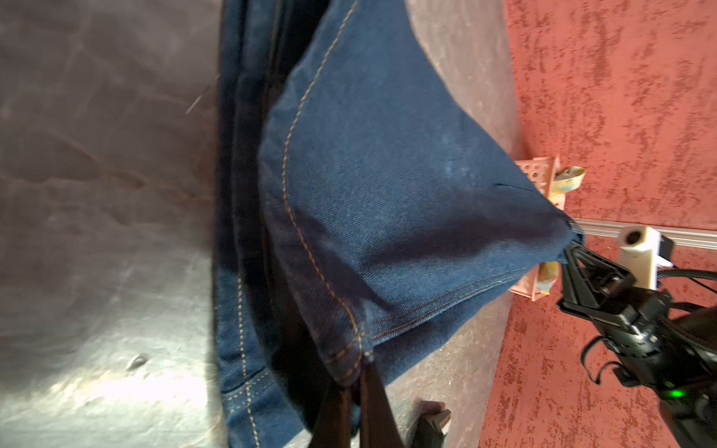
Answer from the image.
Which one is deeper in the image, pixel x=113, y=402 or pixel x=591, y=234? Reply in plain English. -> Pixel x=591, y=234 sits farther back.
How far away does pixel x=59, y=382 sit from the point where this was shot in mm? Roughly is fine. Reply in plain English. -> It's 91 mm away.
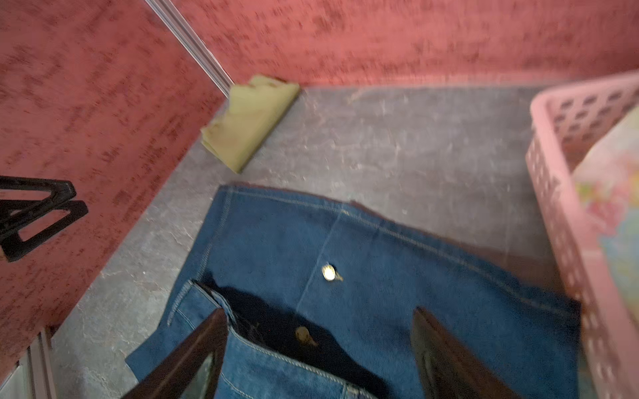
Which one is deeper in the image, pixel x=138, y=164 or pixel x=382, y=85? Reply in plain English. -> Pixel x=138, y=164 sits farther back.
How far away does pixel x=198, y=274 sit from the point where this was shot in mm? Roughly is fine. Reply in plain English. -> It's 384 mm away.
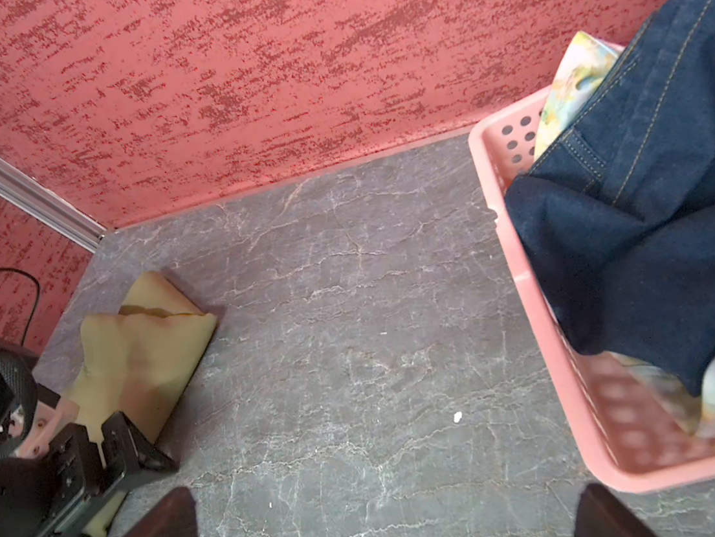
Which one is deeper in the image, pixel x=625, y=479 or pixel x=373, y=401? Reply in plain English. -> Pixel x=373, y=401 sits farther back.
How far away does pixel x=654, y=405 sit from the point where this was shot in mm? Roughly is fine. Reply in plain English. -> It's 259 mm away.
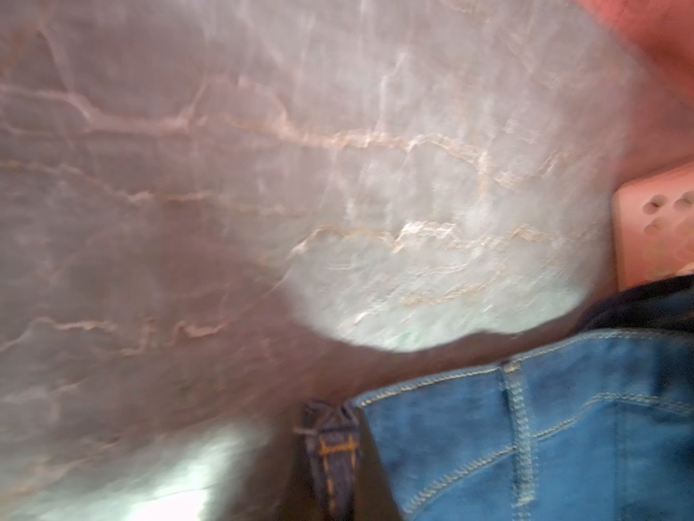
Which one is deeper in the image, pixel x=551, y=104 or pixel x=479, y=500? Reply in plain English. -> Pixel x=551, y=104 sits farther back.
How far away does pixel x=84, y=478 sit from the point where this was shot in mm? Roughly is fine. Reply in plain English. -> It's 82 mm away.
